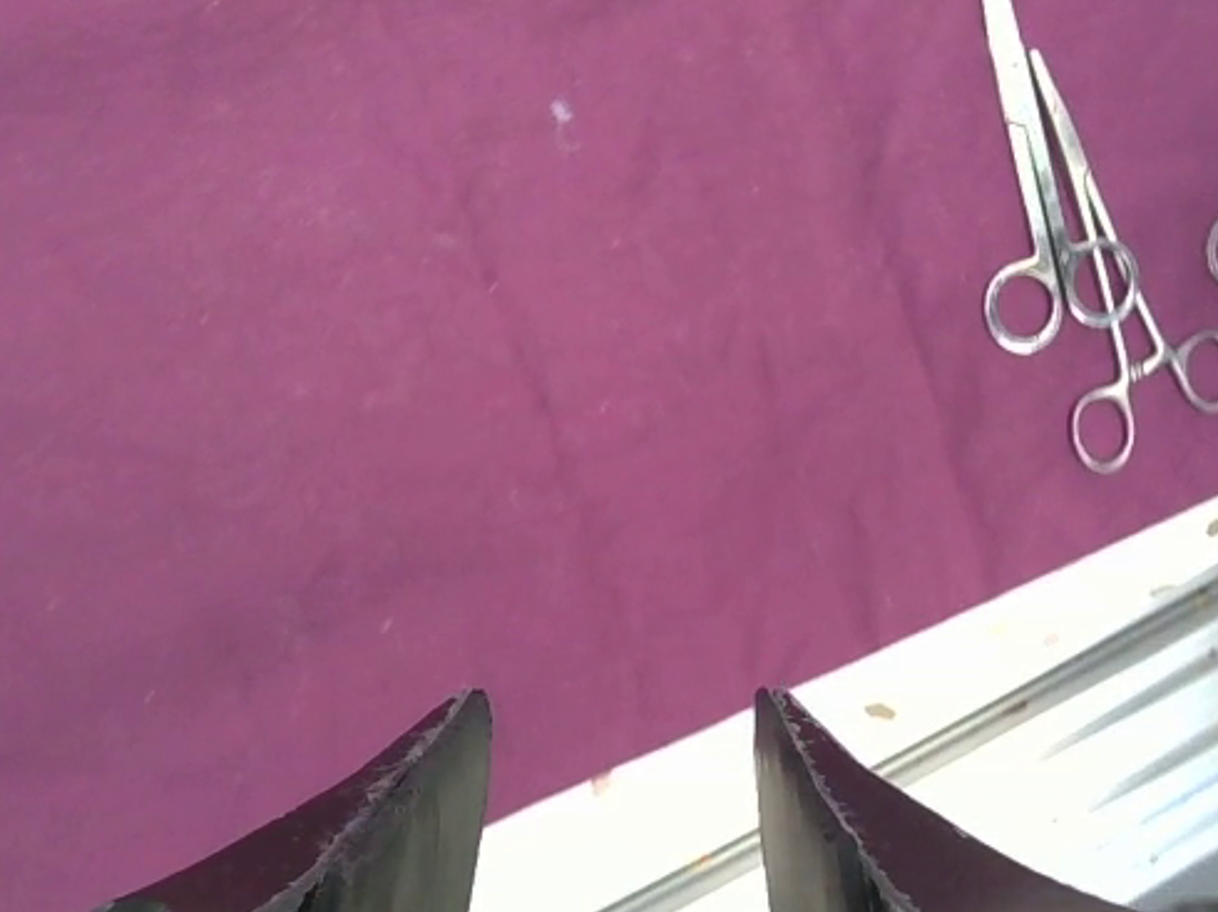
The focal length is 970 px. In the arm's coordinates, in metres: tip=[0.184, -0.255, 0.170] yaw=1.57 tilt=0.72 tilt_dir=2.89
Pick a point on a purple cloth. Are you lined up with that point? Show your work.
Purple cloth: at (389, 324)
Where the gripper would land if it went straight down: (533, 549)
Gap right in the picture ≈ -0.041 m
Gap up in the picture ≈ 0.067 m
Picture right, in the arm's axes = (cos(yaw), sin(yaw)) = (cos(1.57), sin(1.57)) = (0.001, 1.000)
Picture up, in the arm's axes = (-sin(yaw), cos(yaw)) = (-1.000, 0.001)
Move = gap right × picture right + gap up × picture up = -0.041 × (0.001, 1.000) + 0.067 × (-1.000, 0.001) = (-0.067, -0.041) m
Goal = tip + move = (0.184, -0.255) + (-0.067, -0.041) = (0.117, -0.296) m
Length of the move = √((-0.067)² + (-0.041)²) = 0.079 m
Lined up (within 0.02 m)? 0.079 ≥ 0.02, so no
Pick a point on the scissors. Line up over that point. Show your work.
Scissors: at (1055, 259)
Where the gripper would land if it went straight down: (533, 549)
Gap right in the picture ≈ 0.175 m
Gap up in the picture ≈ 0.095 m
Picture right, in the arm's axes = (cos(yaw), sin(yaw)) = (cos(1.57), sin(1.57)) = (0.001, 1.000)
Picture up, in the arm's axes = (-sin(yaw), cos(yaw)) = (-1.000, 0.001)
Move = gap right × picture right + gap up × picture up = 0.175 × (0.001, 1.000) + 0.095 × (-1.000, 0.001) = (-0.095, 0.175) m
Goal = tip + move = (0.184, -0.255) + (-0.095, 0.175) = (0.089, -0.080) m
Length of the move = √((-0.095)² + 0.175²) = 0.199 m
Already lined up (within 0.02 m)? 0.199 ≥ 0.02, so no
